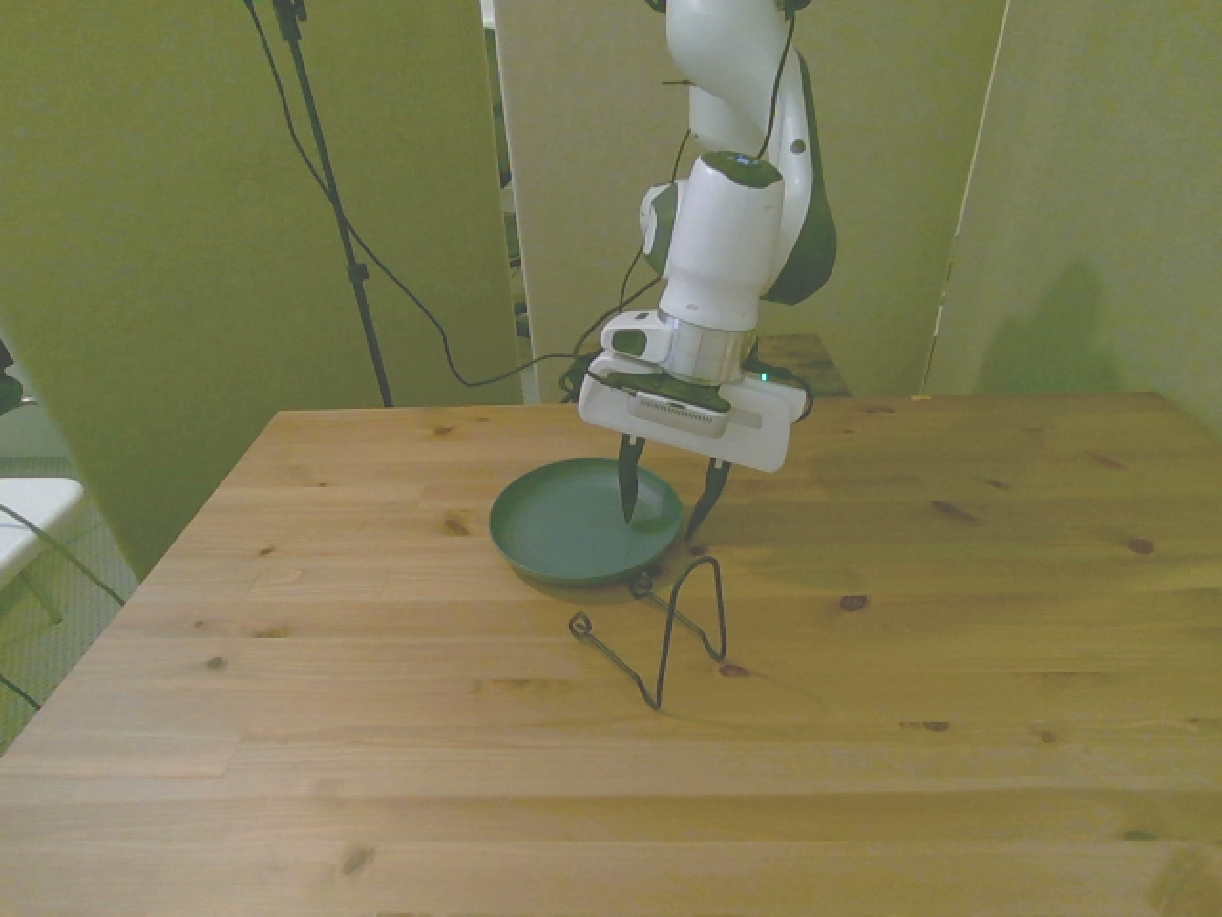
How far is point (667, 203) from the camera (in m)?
0.647
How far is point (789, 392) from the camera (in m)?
0.655
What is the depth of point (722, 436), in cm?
67.4
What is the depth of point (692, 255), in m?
0.596
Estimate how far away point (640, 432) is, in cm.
69.8
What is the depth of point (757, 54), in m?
0.701
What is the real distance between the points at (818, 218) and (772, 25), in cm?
19.8
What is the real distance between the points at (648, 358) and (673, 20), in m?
0.348
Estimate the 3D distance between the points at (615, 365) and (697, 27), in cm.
33.6
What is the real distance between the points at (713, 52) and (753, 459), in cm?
39.3
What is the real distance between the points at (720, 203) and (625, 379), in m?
0.180
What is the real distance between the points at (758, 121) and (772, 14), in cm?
9.3
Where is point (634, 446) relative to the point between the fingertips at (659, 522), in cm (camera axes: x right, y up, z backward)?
-2.6, 7.7, 3.9
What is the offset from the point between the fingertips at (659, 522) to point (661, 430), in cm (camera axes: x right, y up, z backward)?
-0.2, 9.1, 6.1
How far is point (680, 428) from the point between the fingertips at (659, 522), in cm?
11.5
